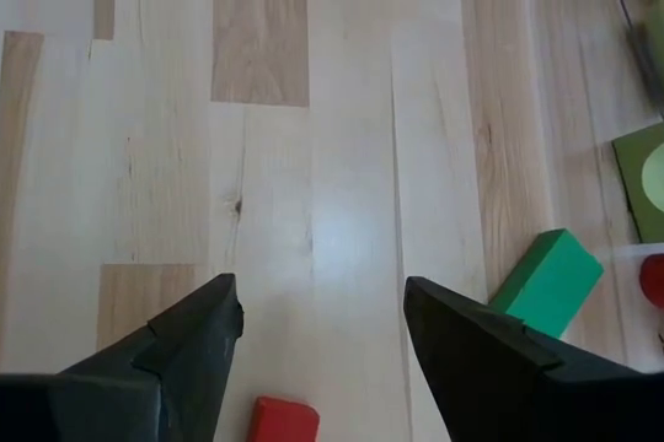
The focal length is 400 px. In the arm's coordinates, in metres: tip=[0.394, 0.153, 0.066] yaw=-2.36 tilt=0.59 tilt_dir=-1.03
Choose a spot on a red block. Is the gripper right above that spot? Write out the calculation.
Red block: at (284, 421)
Where the gripper would land: (289, 296)
Offset right in the picture ≈ -0.003 m
Offset up in the picture ≈ -0.048 m
Picture right, in the arm's axes = (cos(yaw), sin(yaw)) = (cos(-2.36), sin(-2.36)) = (-0.710, -0.704)
Picture up, in the arm's axes = (-sin(yaw), cos(yaw)) = (0.704, -0.710)
Move = offset right · picture right + offset up · picture up = -0.003 · (-0.710, -0.704) + (-0.048) · (0.704, -0.710) = (-0.032, 0.036) m
Goal = tip + move = (0.394, 0.153) + (-0.032, 0.036) = (0.362, 0.189) m
Length of the move = √((-0.032)² + 0.036²) = 0.048 m
Lined up (within 0.02 m)? 0.048 ≥ 0.02, so no
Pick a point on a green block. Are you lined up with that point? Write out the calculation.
Green block: at (547, 283)
Where the gripper would land: (289, 296)
Offset right in the picture ≈ 0.120 m
Offset up in the picture ≈ 0.006 m
Picture right, in the arm's axes = (cos(yaw), sin(yaw)) = (cos(-2.36), sin(-2.36)) = (-0.710, -0.704)
Picture up, in the arm's axes = (-sin(yaw), cos(yaw)) = (0.704, -0.710)
Move = offset right · picture right + offset up · picture up = 0.120 · (-0.710, -0.704) + 0.006 · (0.704, -0.710) = (-0.081, -0.089) m
Goal = tip + move = (0.394, 0.153) + (-0.081, -0.089) = (0.313, 0.064) m
Length of the move = √((-0.081)² + (-0.089)²) = 0.120 m
Lined up (within 0.02 m)? 0.120 ≥ 0.02, so no
